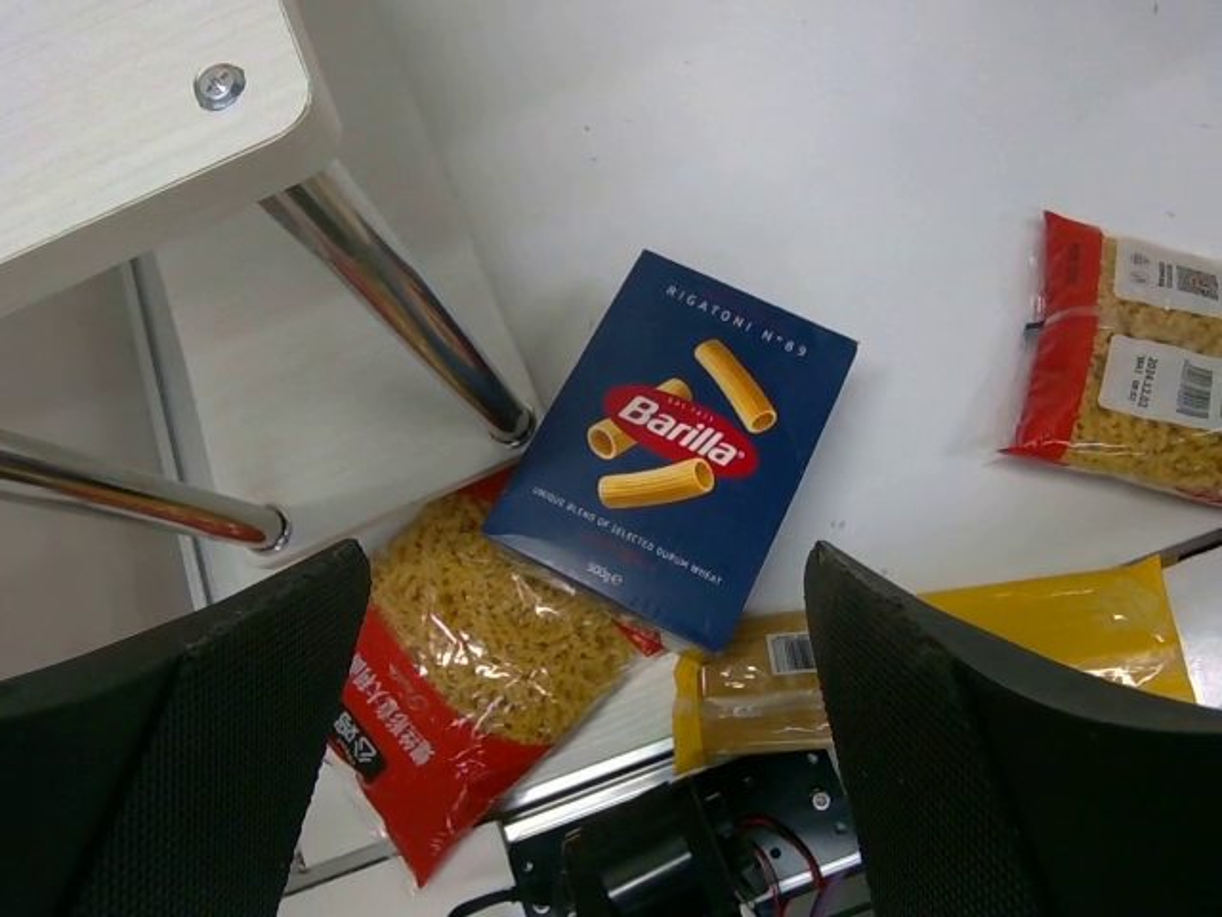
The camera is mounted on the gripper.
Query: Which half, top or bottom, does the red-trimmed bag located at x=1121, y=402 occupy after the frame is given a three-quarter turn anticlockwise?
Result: Bottom
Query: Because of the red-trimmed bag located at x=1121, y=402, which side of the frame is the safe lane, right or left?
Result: Left
